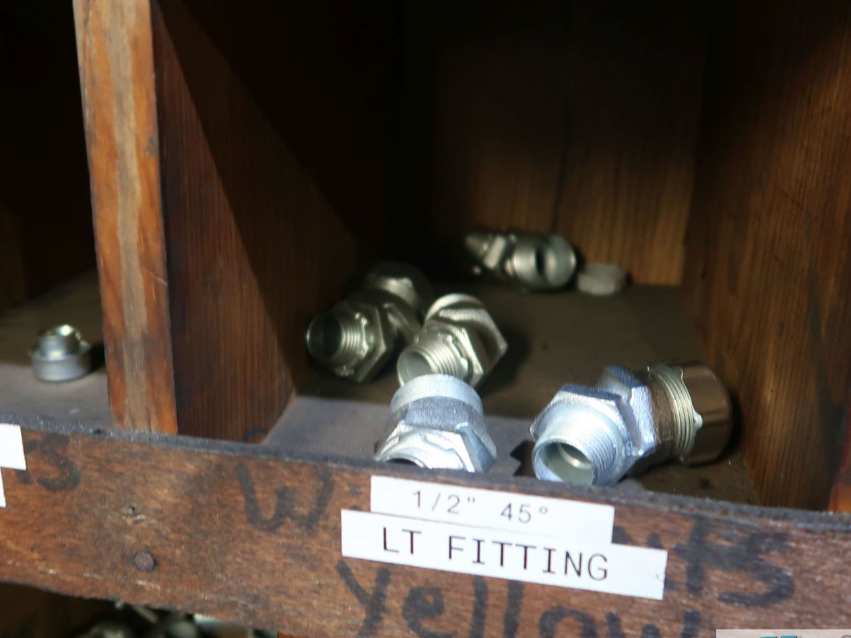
For this image, is the spot at (74,572) less than 0.41 m away from the camera? Reply YES or NO. Answer: YES
How much distance separates the camera from the white label near (504,554)? Answer: approximately 0.242 m
camera to the spot at (284,527) distance pls Answer: approximately 0.254 m
How far into the scene is the spot at (363,599), counting from the camera? Answer: approximately 0.254 m
How far does the camera sit from the spot at (416,488)? Answer: approximately 0.243 m
The spot at (74,572) and the white label near (504,554): distance? Answer: approximately 0.104 m
I want to know how far the spot at (284,527) is from the spot at (363,599). Answer: approximately 0.024 m
